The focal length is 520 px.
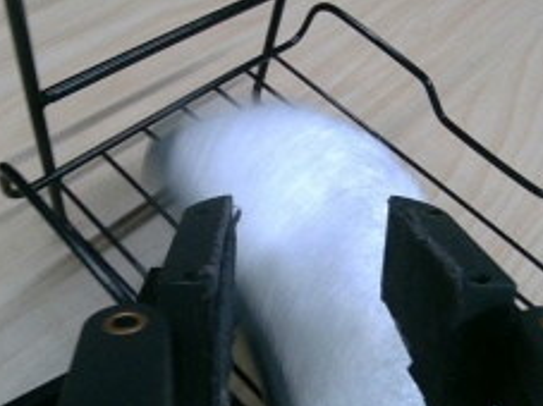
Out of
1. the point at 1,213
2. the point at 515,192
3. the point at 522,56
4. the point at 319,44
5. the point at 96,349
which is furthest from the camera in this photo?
the point at 522,56

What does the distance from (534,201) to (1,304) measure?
0.24m

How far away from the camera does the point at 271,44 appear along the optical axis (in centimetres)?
21.9

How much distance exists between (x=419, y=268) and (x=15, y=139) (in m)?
0.18

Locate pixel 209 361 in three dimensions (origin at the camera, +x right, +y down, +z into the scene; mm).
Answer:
(-9, 23, 73)

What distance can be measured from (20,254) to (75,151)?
5.1cm

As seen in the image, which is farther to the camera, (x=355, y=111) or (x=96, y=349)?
(x=355, y=111)

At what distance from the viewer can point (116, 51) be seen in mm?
249

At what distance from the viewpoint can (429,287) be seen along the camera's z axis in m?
0.08

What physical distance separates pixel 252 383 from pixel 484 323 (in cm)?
11.6

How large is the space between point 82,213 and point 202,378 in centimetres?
14.0

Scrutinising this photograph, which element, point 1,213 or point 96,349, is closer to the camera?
point 96,349

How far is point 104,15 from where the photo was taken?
0.26 m

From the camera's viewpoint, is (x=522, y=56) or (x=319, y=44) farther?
(x=522, y=56)

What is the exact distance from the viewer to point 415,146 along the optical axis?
0.26 meters

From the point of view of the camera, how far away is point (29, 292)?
0.17 m

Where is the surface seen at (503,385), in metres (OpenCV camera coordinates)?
(0.033, 0.026, 0.073)

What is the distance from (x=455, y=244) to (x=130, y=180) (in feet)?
0.50

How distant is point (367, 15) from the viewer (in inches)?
12.30

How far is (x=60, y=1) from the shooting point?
0.855 ft

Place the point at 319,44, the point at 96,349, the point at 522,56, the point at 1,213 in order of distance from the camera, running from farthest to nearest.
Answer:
the point at 522,56, the point at 319,44, the point at 1,213, the point at 96,349

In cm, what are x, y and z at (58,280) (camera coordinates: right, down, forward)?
(-7.5, 2.7, 18.0)

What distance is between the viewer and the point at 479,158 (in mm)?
264
